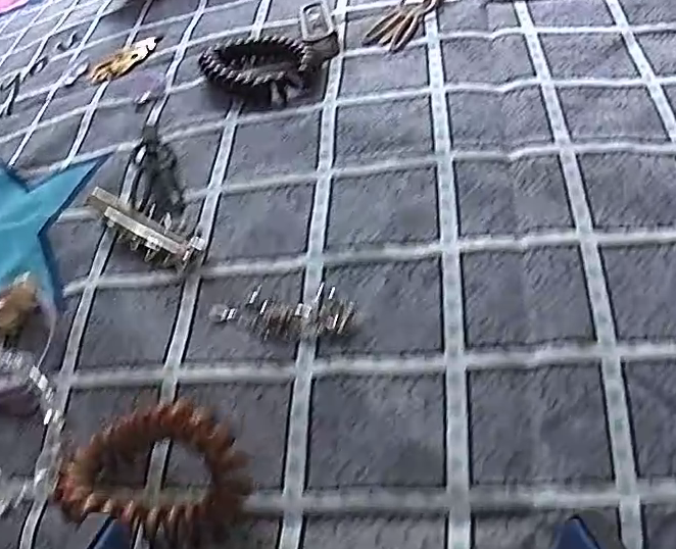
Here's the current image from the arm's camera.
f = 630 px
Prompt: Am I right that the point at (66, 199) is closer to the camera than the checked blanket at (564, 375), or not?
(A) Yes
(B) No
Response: B

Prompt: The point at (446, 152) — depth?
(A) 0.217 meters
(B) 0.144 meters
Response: A

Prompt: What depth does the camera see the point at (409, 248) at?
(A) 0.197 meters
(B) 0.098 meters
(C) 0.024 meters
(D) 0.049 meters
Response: A

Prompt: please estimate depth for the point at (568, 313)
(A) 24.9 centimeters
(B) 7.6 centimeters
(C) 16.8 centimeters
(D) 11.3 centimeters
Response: C

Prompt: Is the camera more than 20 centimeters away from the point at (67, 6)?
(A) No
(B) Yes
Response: B

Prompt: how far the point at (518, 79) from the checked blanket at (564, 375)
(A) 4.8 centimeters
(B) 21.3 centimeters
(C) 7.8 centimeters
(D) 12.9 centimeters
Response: D

